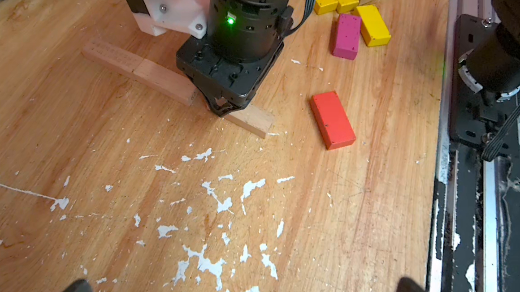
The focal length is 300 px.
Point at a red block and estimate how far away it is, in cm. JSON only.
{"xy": [332, 119], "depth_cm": 33.6}
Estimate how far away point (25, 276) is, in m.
0.266
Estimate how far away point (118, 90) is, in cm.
35.9
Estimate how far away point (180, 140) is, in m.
0.331
